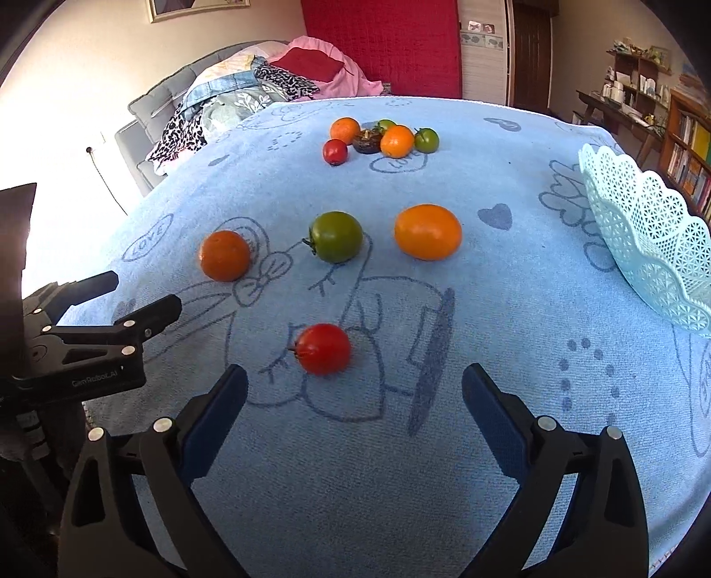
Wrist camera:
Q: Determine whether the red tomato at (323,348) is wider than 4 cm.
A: nope
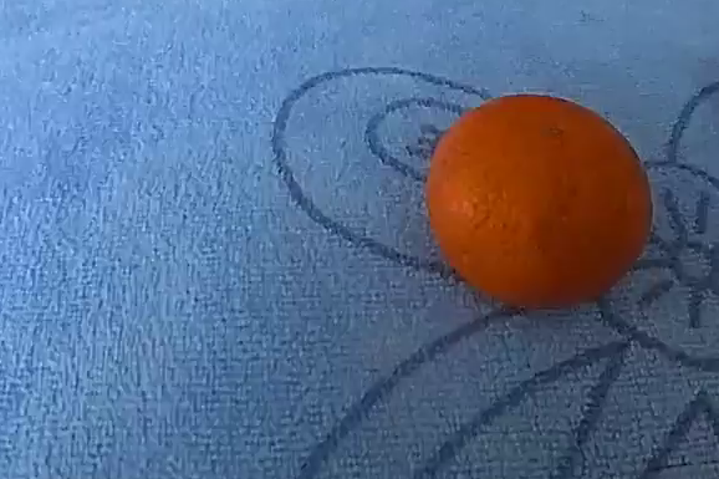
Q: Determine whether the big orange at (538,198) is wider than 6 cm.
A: nope
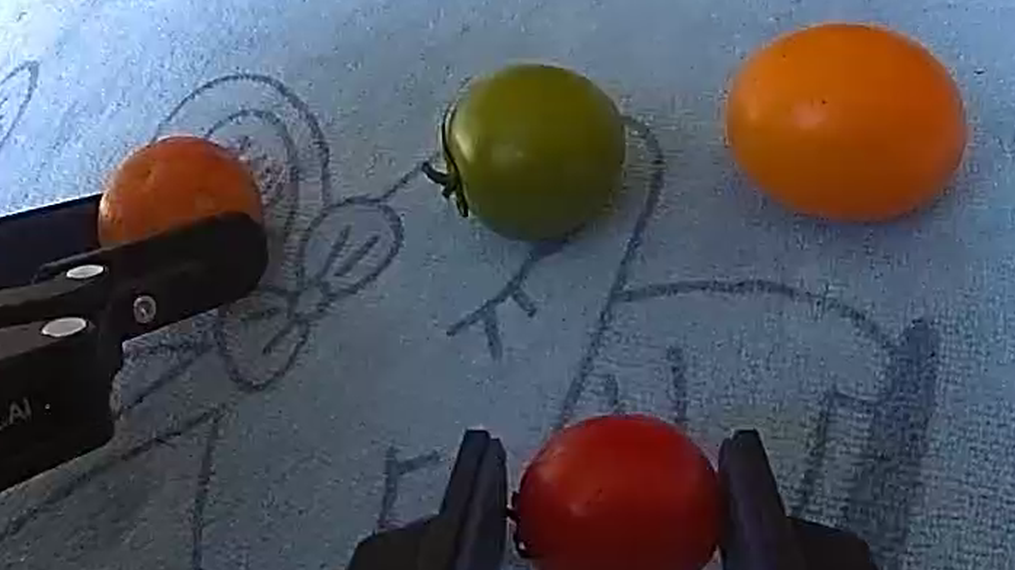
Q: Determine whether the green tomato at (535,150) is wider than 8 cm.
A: nope
